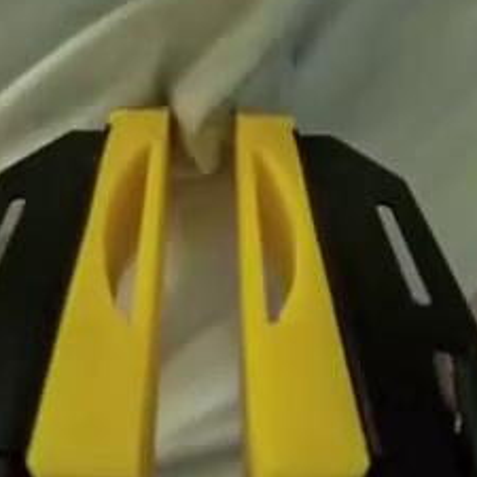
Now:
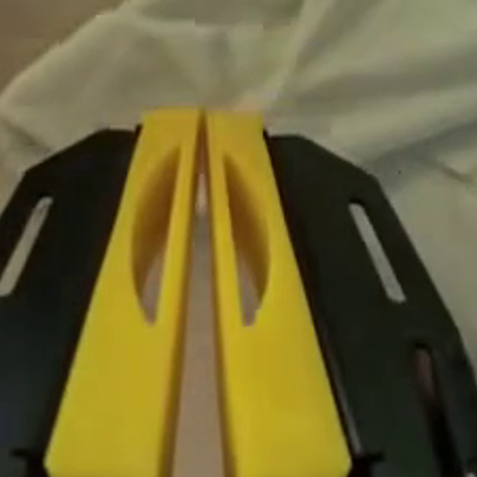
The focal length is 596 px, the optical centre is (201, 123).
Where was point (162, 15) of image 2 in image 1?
out of view
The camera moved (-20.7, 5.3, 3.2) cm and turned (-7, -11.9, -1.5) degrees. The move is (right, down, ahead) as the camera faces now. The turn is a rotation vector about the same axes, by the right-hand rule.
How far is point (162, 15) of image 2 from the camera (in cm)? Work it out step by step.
Match in image 1: out of view, so can't triangulate
Estimated depth ~ 20.3 cm
